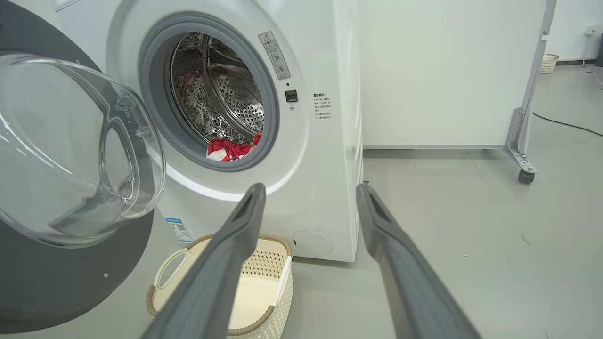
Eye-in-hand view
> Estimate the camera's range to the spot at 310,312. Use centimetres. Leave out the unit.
53.4
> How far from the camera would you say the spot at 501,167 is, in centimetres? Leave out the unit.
89.8
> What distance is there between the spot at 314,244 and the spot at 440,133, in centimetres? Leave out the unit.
71.6
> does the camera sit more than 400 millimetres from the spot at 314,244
yes
